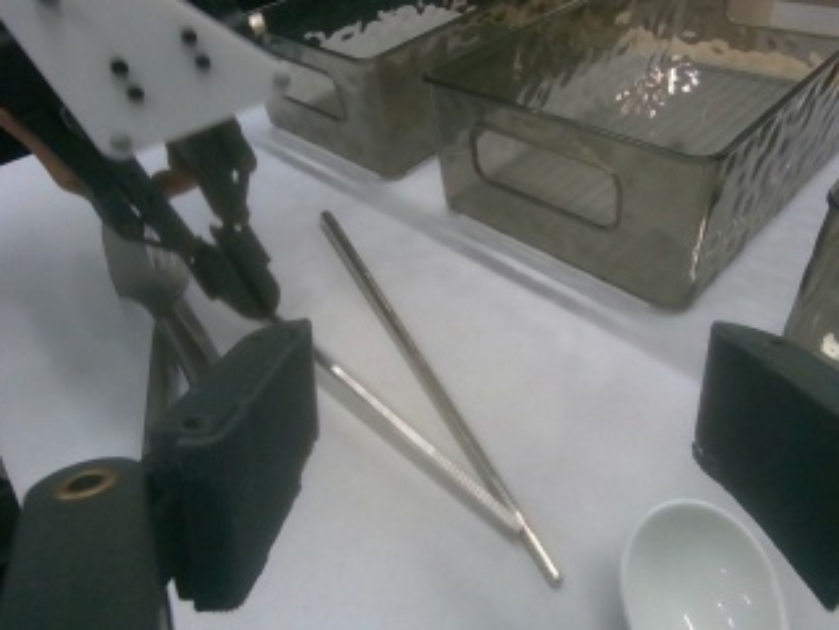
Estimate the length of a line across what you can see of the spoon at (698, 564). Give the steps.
True size: about 4.1 cm
Endpoints: (620, 564), (772, 564)
Size in pixels = 772 - 620 = 152 px
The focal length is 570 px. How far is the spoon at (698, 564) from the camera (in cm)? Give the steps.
Depth = focal length * true size / size in pixels = 570 * 4.1 / 152 = 15.4 cm
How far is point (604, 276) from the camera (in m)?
0.266
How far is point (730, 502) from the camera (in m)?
0.188
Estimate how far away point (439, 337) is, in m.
0.258
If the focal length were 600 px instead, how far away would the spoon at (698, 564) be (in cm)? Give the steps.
Depth = focal length * true size / size in pixels = 600 * 4.1 / 152 = 16.2 cm
